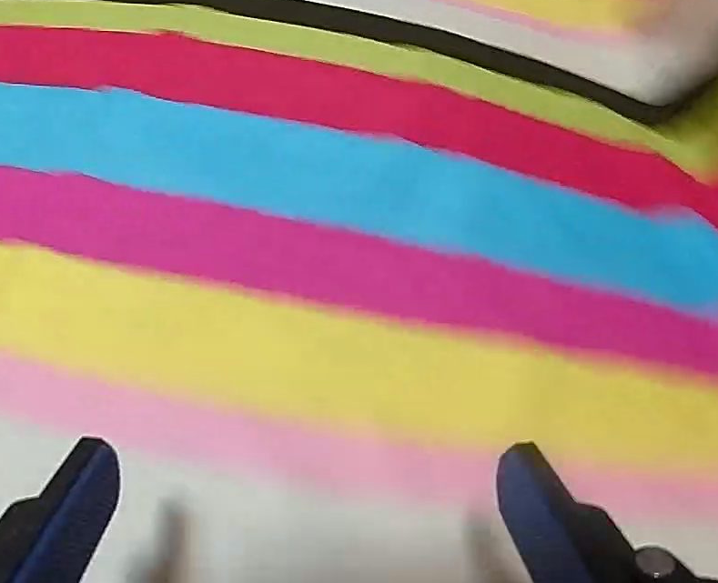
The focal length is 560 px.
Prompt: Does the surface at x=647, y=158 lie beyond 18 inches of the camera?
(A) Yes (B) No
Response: B

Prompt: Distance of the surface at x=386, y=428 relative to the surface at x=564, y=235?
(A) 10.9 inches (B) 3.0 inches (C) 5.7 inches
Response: C

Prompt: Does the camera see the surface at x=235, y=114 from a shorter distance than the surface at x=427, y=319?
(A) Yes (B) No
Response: B

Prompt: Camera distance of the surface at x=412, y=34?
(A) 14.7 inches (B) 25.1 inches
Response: A

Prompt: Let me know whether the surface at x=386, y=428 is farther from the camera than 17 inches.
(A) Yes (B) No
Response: B

